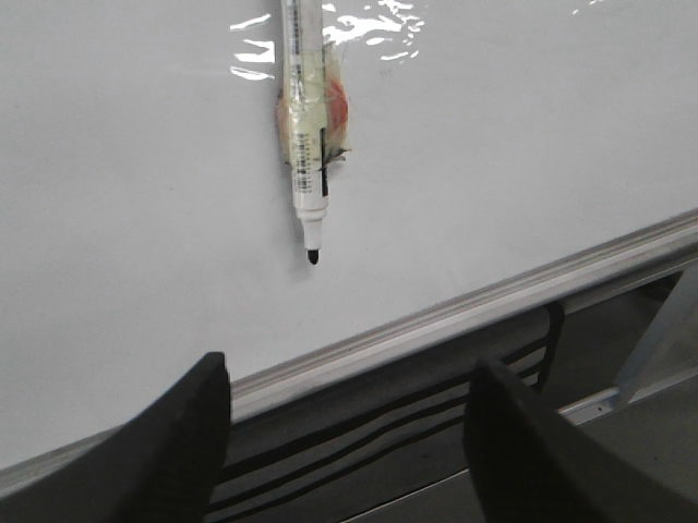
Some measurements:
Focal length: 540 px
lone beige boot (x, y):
no lone beige boot in view
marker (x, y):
(303, 131)
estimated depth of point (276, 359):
0.259 meters
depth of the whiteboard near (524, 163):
0.263 meters
